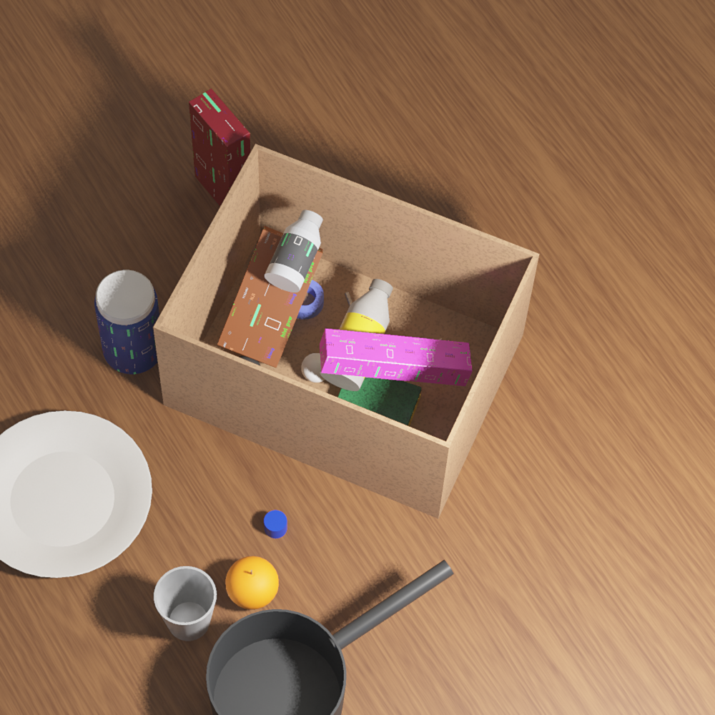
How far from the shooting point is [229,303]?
2843 millimetres

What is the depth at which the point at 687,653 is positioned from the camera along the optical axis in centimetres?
262.8

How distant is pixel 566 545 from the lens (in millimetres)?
2693

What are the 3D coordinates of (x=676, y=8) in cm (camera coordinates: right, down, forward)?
(47.7, -52.2, 309.8)

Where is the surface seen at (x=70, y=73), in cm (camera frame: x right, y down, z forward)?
(-41.9, -41.5, 301.7)

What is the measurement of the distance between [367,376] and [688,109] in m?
0.686

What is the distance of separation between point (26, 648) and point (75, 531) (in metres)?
0.166

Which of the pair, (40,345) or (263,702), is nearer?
(263,702)

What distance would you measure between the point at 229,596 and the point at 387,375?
1.160 feet

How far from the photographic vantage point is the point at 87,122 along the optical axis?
2.979 m

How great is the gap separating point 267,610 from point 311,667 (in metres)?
0.114

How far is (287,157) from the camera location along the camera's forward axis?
2698 millimetres

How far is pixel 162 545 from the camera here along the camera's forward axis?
267.9cm

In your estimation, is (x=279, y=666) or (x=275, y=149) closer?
(x=279, y=666)

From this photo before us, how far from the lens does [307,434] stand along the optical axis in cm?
265.5

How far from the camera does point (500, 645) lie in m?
2.628

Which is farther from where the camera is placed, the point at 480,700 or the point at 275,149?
the point at 275,149
